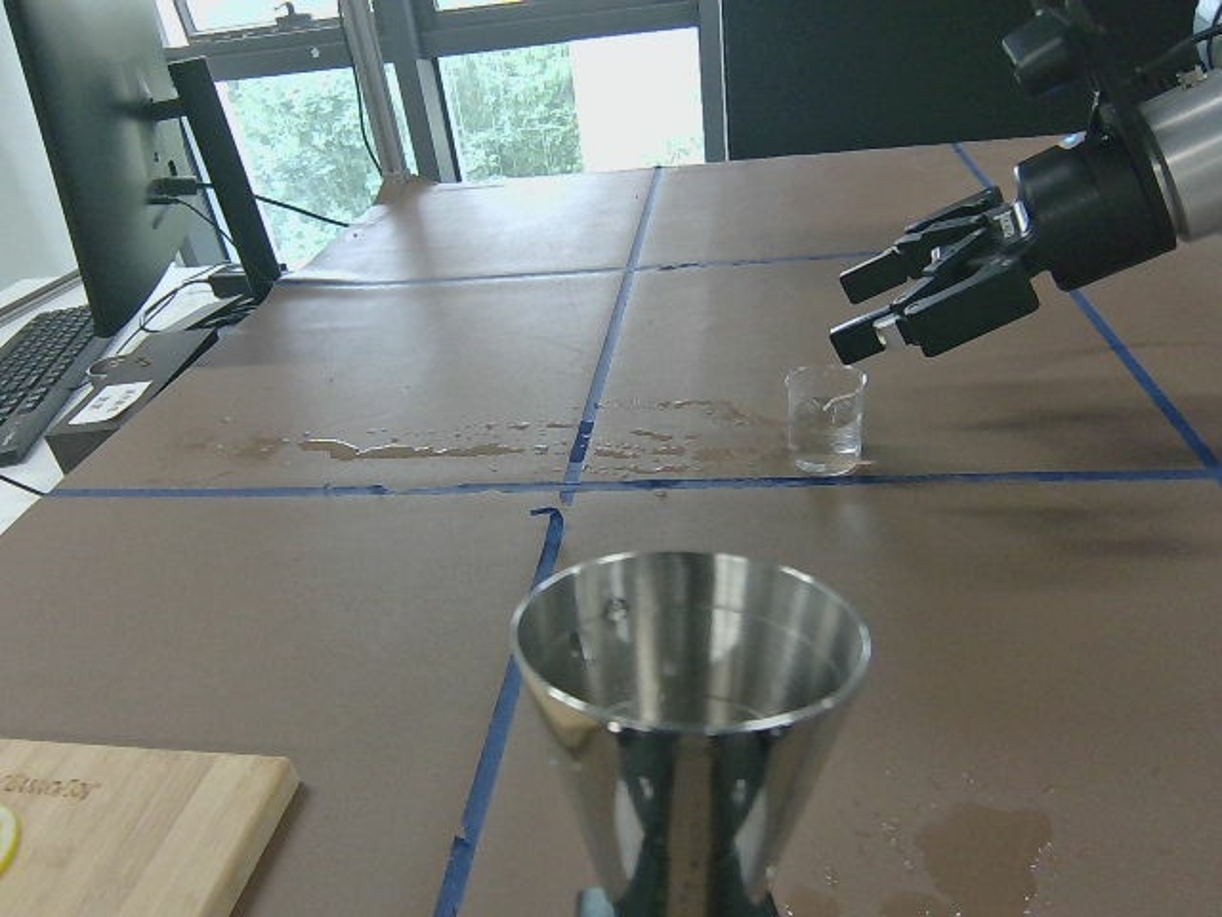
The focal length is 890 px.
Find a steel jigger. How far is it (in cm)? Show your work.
Location: (715, 772)
Edge pixels: (550, 734), (835, 734)
Apparent size = 835 - 550 = 285 px
Real size ≈ 6.4 cm
Depth = focal length · real size / apparent size = 890 · 6.4 / 285 = 20.0 cm
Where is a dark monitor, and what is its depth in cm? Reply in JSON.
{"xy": [107, 106], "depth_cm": 85.2}
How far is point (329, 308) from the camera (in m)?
0.93
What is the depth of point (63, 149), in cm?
74.7
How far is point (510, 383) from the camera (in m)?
0.74
